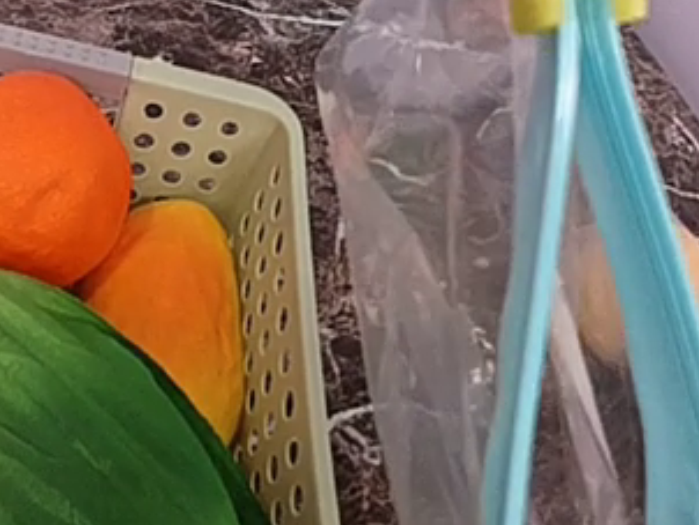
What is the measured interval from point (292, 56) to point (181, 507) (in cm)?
31.8

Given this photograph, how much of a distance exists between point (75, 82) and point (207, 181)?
0.223ft

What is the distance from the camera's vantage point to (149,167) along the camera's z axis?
0.299 metres

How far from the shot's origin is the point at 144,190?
0.308 metres

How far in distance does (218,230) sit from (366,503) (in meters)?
0.121

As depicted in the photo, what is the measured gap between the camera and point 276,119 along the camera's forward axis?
0.286 metres

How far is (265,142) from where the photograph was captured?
0.294 metres

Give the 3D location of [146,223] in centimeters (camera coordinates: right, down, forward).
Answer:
(-7.2, -1.3, 27.5)

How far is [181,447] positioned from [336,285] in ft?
0.603

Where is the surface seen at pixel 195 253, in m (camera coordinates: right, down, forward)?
(-0.053, -0.003, 0.270)

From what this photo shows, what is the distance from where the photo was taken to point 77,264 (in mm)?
239

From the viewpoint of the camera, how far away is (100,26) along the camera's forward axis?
38.8 cm

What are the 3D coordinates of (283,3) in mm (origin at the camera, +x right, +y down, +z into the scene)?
(-43, -154, 461)

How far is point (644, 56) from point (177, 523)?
602 mm

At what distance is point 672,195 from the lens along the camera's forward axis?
525 mm

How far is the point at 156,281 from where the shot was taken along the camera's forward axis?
25.6cm

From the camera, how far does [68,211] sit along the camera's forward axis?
228 millimetres
